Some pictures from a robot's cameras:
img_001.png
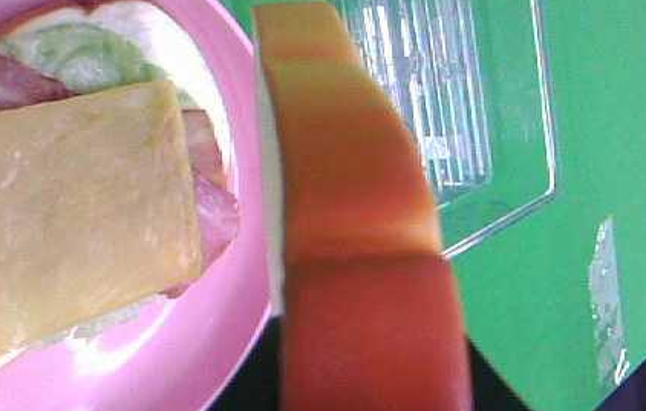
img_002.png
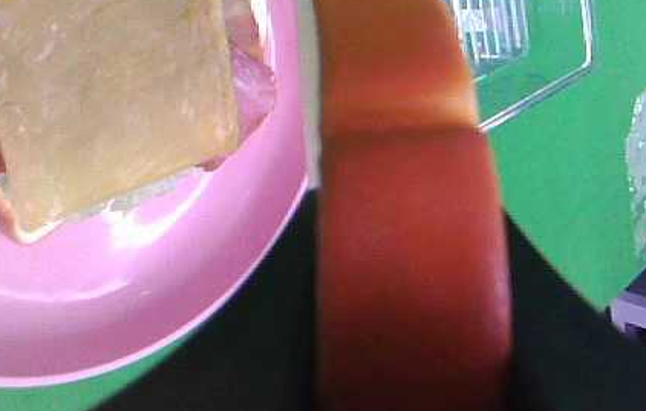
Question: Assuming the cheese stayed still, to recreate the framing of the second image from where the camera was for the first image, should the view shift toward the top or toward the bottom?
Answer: Toward the bottom.

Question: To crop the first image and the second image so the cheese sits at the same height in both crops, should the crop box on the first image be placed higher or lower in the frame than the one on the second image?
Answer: Lower.

